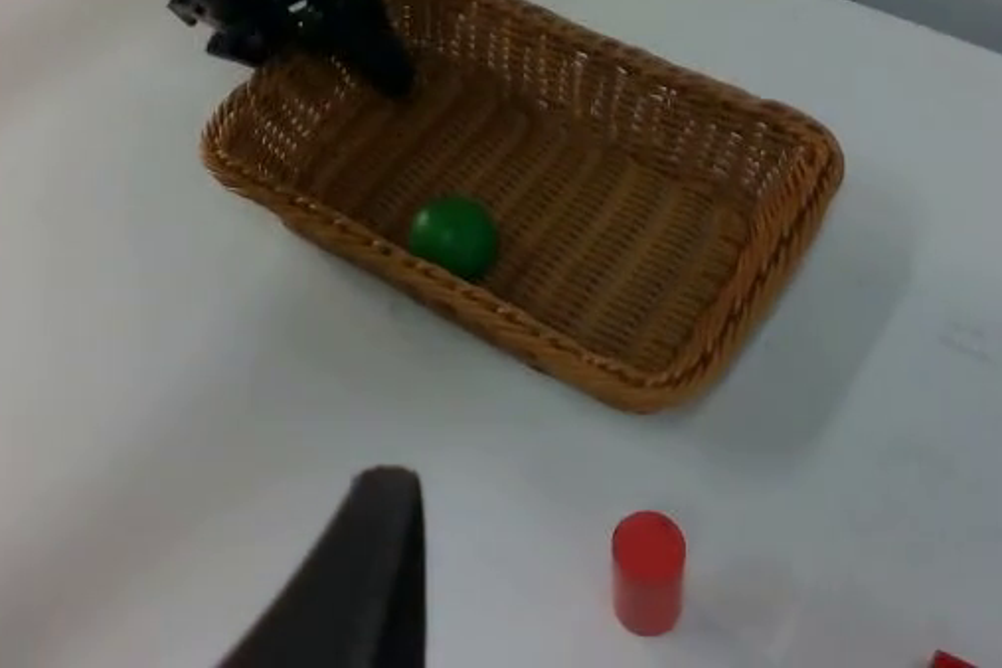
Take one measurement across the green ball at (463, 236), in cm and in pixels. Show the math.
Physical size ≈ 4.4 cm
Edge pixels: (417, 215), (496, 252)
Size in pixels = √((496 − 417)² + (252 − 215)²) = 87 px
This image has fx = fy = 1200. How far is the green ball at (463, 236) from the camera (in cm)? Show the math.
Distance = focal length × physical size / size in pixels = 1200 × 4.4 / 87 = 60.7 cm
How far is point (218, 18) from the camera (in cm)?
61.2
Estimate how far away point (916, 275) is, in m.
0.61
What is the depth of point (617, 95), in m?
0.66
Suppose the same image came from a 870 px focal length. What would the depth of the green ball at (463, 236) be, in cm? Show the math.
Distance = focal length × physical size / size in pixels = 870 × 4.4 / 87 = 44.0 cm
